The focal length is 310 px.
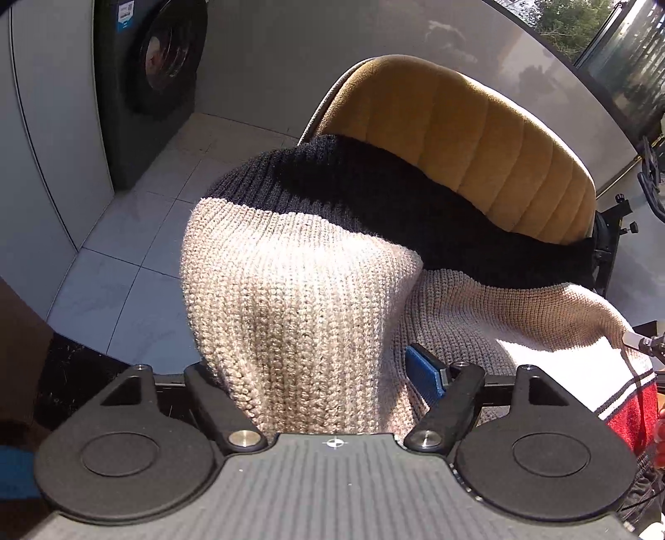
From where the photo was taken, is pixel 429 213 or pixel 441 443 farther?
pixel 429 213

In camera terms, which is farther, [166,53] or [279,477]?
[166,53]

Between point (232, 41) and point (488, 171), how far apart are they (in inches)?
51.11

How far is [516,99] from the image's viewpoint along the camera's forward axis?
1103mm

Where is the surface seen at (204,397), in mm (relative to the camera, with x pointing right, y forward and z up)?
(-36, 77, -34)

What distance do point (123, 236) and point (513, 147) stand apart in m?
1.02

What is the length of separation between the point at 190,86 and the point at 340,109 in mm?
1192

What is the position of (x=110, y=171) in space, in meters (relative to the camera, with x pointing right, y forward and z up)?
(-0.744, 0.798, 0.346)

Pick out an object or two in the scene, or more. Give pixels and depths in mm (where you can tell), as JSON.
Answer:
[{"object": "chunky knit sweater", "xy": [299, 299]}, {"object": "dark washing machine", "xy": [158, 75], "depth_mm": 756}, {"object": "mustard-yellow chair", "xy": [457, 137], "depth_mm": 216}]

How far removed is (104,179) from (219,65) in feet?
2.37

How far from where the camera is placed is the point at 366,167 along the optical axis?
197 millimetres

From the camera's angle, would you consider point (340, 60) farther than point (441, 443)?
Yes

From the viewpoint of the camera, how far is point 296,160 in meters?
0.18

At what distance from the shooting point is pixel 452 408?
0.239 feet

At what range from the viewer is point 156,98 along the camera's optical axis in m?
0.80

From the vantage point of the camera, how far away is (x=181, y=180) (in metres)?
1.00

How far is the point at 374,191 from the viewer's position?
0.19 meters

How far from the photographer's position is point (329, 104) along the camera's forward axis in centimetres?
19.8
